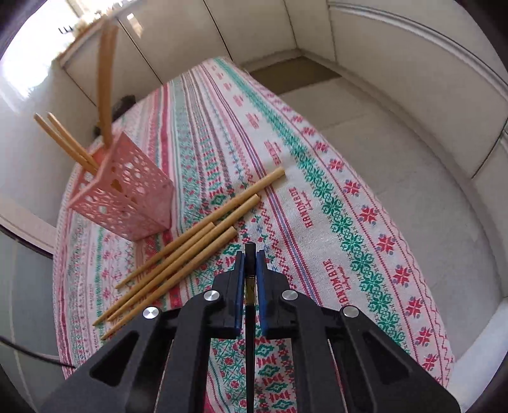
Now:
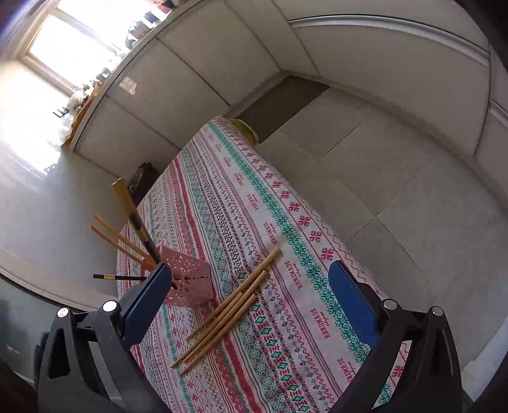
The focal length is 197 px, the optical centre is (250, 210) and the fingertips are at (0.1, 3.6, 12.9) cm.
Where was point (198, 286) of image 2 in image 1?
[151, 206]
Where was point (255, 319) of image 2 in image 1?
[228, 268]
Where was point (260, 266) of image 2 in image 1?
[250, 189]
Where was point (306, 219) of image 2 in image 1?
[323, 146]
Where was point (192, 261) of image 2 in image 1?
[153, 171]
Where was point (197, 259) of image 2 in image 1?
[159, 171]
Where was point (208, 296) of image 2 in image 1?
[161, 223]
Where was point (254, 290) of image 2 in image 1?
[234, 221]
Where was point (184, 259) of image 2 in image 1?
[146, 161]
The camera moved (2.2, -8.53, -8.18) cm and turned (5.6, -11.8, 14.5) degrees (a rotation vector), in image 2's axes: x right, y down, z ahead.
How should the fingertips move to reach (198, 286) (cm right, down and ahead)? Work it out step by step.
Same point in image 1: (151, 206)
Lens distortion: too large to triangulate
Estimated depth ≈ 28.4 cm
Right of the camera ≈ -8.0 cm
Down from the camera ≈ 11.8 cm
Offset = (right, down, depth) - fingertips = (-8.0, 11.8, 28.4) - (0.1, 3.6, 12.9) = (-8.1, 8.2, 15.5) cm
Between the fingers? no
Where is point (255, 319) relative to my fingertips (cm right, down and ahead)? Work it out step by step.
Same point in image 1: (228, 268)
Lens distortion: noticeable, but triangulation still works here
Without the rotation = (228, 268) rotated by (-5.6, 11.8, -14.5) degrees = (287, 289)
Disparity in x = 287 - 255 = 32 px
Pixels from centre = 287 - 250 = 37 px
Depth = (focal length · move right - pixels from centre · move ahead) / disparity = (197 · 2.2 - 37 · (-8.18)) / 32 = (433.4 - (-302.66)) / 32 = 736.06 / 32 = 23.0 cm
Right of the camera ≈ 0.7 cm
Down from the camera ≈ 14.4 cm
Offset = (right, down, depth) - fingertips = (0.7, 14.4, 23.0) - (0.1, 3.6, 12.9) = (0.6, 10.8, 10.1) cm
Between the fingers? no
